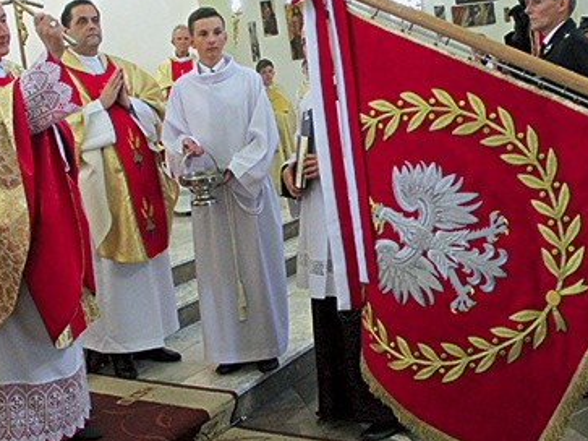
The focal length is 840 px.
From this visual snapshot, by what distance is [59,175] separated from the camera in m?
3.39

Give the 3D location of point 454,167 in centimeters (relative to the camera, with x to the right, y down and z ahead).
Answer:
(39, -13, 208)

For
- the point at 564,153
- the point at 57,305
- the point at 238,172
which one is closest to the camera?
the point at 564,153

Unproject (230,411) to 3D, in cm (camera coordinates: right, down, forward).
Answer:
(-32, 95, 421)

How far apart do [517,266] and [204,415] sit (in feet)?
7.65

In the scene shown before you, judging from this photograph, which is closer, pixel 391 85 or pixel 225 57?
pixel 391 85

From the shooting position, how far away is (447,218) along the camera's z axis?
2.10m

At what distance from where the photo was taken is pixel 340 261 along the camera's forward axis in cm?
224

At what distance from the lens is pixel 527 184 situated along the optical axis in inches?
79.8

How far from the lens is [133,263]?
179 inches

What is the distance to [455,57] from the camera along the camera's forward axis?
6.82ft

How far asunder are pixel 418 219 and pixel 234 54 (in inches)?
278

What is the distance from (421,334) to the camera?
2.15 m

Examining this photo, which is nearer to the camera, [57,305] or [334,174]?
[334,174]

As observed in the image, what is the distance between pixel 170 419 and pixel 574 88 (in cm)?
266

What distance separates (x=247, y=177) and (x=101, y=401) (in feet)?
4.45

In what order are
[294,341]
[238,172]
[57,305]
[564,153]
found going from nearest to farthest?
[564,153] < [57,305] < [238,172] < [294,341]

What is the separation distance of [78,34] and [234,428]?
85.8 inches

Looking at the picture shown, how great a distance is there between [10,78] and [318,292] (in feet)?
5.52

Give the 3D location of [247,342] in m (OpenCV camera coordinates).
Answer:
(-0.25, 0.66, 4.52)

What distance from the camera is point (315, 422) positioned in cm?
421

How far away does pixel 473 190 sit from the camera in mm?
2066

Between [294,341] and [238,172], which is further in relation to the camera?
[294,341]
